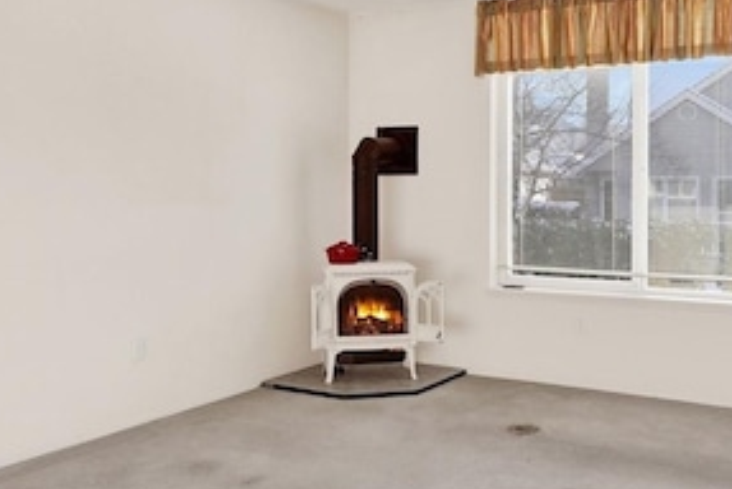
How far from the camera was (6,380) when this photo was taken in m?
4.15

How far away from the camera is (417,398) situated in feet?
17.1

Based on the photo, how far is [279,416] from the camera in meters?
4.89

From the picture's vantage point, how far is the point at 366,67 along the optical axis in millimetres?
6190

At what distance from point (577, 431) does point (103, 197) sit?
2705 mm

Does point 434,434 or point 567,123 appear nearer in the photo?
point 434,434

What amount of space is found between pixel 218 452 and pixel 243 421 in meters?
0.54

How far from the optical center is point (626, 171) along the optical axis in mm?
5375

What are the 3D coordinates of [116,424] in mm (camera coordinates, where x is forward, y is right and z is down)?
(4701, -1290, 929)

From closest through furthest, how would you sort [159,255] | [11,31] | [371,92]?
[11,31] → [159,255] → [371,92]

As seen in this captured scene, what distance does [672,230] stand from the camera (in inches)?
205

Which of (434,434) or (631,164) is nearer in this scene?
(434,434)

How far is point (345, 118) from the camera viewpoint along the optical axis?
6258 mm

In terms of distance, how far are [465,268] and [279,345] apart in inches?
52.0

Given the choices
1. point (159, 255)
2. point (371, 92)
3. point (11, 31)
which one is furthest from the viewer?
point (371, 92)

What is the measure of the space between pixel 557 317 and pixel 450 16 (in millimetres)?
2104

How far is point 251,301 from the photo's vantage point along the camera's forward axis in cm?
556

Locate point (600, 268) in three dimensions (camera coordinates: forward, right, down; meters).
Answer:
(5.46, 1.48, 0.15)

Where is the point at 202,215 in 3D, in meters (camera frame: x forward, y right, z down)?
(5.17, -0.94, -0.17)

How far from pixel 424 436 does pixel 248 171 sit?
2.02 metres

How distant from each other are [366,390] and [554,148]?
1958 mm

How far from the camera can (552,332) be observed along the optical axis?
5542 millimetres

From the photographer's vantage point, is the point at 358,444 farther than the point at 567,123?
No
